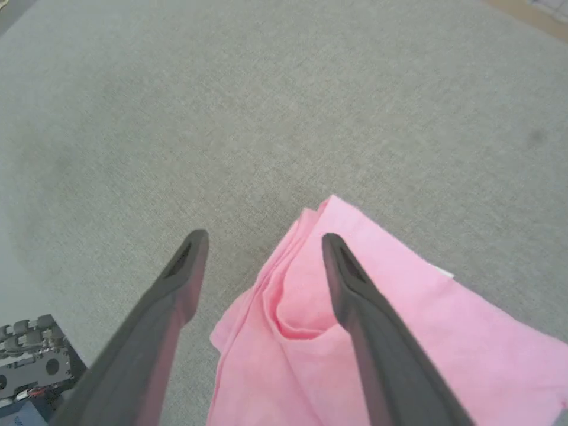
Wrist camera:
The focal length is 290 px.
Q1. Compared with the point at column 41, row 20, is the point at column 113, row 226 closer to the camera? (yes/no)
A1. Yes.

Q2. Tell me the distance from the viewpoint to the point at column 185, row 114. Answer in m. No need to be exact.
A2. Roughly 0.26 metres.

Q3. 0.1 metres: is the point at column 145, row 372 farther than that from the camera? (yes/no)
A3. No.

